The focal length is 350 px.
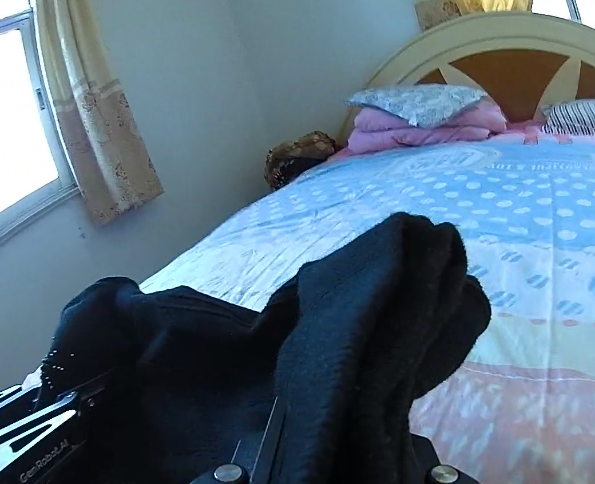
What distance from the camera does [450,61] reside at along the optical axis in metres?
1.38

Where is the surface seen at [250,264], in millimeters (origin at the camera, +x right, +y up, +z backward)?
(-76, -35, -573)

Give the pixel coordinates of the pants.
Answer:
(375,332)

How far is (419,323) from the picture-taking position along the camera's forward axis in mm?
97

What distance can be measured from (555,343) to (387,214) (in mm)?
400

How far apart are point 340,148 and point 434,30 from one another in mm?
784

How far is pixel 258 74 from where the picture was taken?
1995 millimetres

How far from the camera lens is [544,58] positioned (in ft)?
3.65

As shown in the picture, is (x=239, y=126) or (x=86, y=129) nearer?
(x=86, y=129)

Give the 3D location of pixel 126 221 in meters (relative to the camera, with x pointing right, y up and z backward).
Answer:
(-0.754, 0.119, -1.428)

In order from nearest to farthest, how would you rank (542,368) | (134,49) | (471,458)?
(471,458) → (542,368) → (134,49)

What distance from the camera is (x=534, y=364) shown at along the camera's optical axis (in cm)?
20.9

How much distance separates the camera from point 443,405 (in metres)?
0.21

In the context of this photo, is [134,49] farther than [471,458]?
Yes

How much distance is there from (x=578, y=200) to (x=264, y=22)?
1.98 m

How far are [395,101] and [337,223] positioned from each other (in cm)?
81.3

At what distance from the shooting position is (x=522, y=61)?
1185mm

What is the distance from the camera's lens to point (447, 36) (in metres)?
1.33
